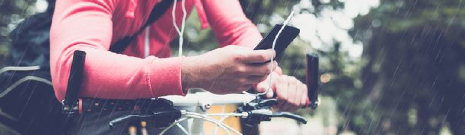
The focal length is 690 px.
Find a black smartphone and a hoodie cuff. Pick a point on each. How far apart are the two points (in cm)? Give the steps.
Black smartphone: at (281, 39), depth ≈ 131.5 cm
Hoodie cuff: at (165, 76), depth ≈ 136.8 cm
Offset across the image ≈ 23.6 cm
Depth offset = 136.8 − 131.5 = 5.3 cm
Distance = √(offset across the image² + depth offset²) = √(23.6² + 5.3²) = 24.2 cm
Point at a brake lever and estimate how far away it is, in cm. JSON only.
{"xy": [126, 118], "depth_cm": 134.2}
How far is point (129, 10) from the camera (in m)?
1.741
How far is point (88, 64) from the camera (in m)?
1.380
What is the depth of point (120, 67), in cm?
138.4
